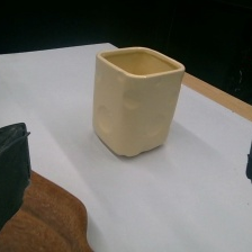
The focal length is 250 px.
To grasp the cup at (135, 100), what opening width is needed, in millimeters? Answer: Approximately 96 millimeters
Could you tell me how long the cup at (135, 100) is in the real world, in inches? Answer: Approximately 5.4 inches
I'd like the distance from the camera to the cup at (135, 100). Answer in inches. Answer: Approximately 9.8 inches
